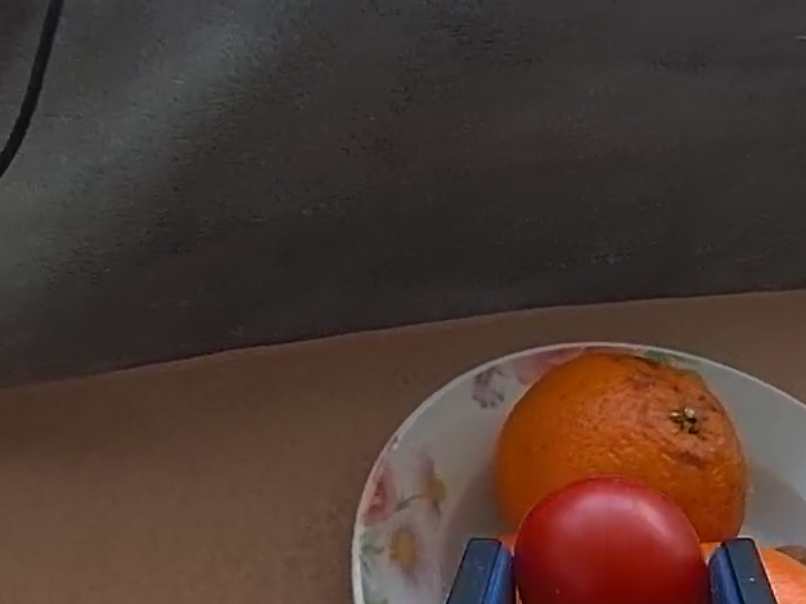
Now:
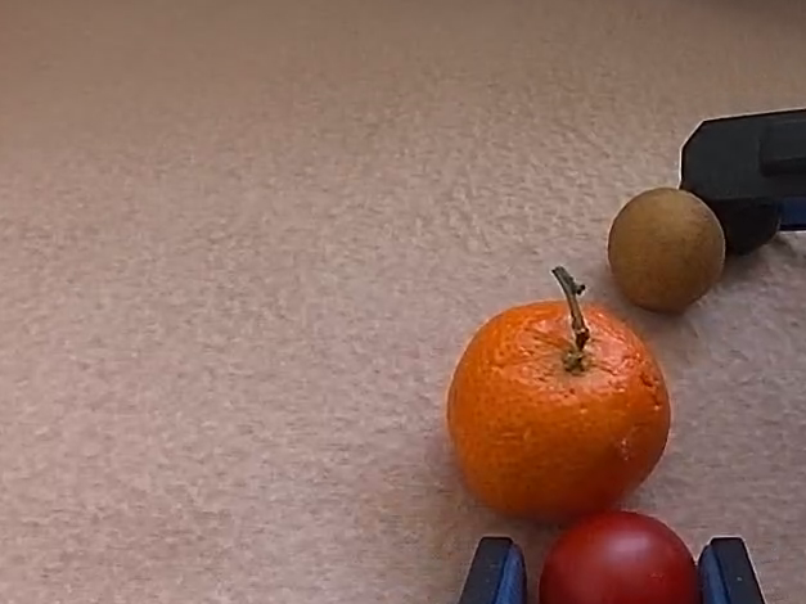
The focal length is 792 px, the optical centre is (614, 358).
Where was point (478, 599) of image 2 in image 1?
on the gripper
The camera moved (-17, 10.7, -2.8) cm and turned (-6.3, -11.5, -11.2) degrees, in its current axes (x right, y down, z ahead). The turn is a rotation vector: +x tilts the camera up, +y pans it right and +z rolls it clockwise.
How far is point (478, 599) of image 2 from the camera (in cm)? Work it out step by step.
Match in image 1: it moves with the camera, so can't triangulate
Depth by eye ~ 10.3 cm
